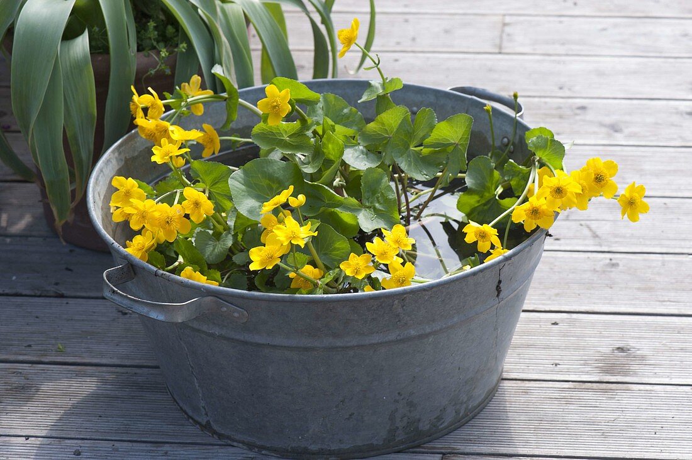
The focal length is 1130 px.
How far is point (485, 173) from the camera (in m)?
1.416
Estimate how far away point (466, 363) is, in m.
1.387
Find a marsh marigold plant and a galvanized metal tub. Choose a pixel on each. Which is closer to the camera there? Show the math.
Marsh marigold plant: pixel (343, 189), depth ≈ 144.3 cm
Galvanized metal tub: pixel (323, 336), depth ≈ 126.4 cm
Depths: 126.4 < 144.3
Closer: galvanized metal tub
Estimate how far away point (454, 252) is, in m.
1.438
